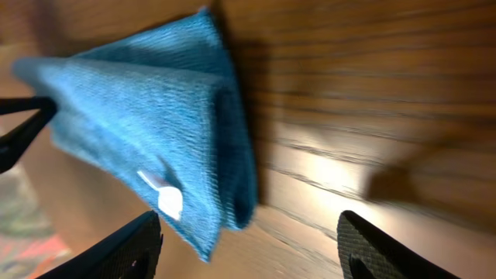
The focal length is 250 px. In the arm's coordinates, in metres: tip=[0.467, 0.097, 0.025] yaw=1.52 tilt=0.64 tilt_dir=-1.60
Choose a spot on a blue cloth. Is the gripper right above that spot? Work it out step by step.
Blue cloth: pixel (143, 91)
Where the gripper would land: (291, 184)
Offset right in the image: about -0.070 m
Offset up in the image: about 0.039 m
Image right, in the arm's axes = (cos(yaw), sin(yaw)) = (cos(1.52), sin(1.52)) = (0.051, 0.999)
Image up, in the arm's axes = (-sin(yaw), cos(yaw)) = (-0.999, 0.051)
Move = offset right * image right + offset up * image up = -0.070 * (0.051, 0.999) + 0.039 * (-0.999, 0.051) = (-0.043, -0.068) m
New position = tip + move = (0.467, 0.097) + (-0.043, -0.068) = (0.424, 0.029) m
Length of the move = sqrt((-0.043)^2 + (-0.068)^2) = 0.080 m
Lined up (within 0.02 m)? 0.080 >= 0.02, so no
